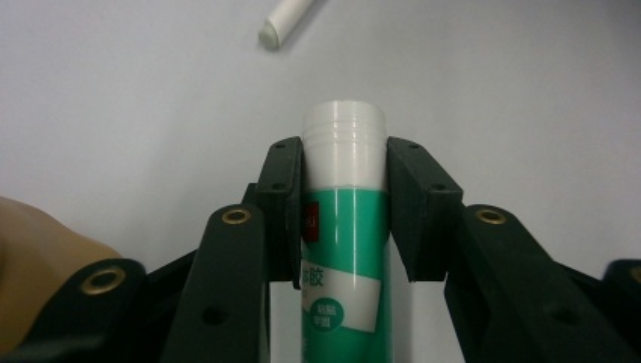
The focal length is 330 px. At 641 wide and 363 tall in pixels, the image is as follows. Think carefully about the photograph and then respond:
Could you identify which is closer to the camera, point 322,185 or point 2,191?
point 322,185

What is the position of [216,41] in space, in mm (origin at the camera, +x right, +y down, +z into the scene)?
(-52, -71, 165)

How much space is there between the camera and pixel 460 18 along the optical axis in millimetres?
169

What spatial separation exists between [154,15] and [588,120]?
21.7cm

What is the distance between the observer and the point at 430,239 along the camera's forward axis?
0.246 ft

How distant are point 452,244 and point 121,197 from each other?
12.2 centimetres

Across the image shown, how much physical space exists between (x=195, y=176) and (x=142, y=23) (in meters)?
0.099

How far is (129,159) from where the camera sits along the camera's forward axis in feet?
0.449

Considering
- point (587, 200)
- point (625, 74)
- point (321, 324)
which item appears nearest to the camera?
point (321, 324)

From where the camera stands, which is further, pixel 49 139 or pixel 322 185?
pixel 49 139

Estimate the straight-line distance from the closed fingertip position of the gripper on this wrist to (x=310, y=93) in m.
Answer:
0.056

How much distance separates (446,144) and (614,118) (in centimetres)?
7.6

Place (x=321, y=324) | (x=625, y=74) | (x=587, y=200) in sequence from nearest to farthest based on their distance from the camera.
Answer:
(x=321, y=324) → (x=587, y=200) → (x=625, y=74)

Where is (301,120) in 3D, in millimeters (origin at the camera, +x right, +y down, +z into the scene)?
(-8, -27, 144)

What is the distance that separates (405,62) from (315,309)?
0.404 feet

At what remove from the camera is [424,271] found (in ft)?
0.256

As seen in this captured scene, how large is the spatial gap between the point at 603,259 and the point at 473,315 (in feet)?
0.287

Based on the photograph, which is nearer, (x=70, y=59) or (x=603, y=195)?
(x=603, y=195)

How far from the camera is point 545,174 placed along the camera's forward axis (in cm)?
13.1

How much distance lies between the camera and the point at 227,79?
0.154 metres

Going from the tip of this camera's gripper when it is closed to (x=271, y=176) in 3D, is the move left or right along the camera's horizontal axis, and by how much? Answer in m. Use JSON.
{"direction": "left", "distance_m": 0.017}

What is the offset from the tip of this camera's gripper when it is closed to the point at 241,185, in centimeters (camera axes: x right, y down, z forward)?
(-3.6, 0.6, 2.3)

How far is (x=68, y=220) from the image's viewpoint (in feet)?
0.413

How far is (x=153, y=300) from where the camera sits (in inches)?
2.52

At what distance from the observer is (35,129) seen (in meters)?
0.144

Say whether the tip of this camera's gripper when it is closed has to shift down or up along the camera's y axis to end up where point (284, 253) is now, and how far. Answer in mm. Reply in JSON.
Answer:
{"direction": "down", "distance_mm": 21}

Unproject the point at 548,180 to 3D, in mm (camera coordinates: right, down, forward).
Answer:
(91, 0, 130)
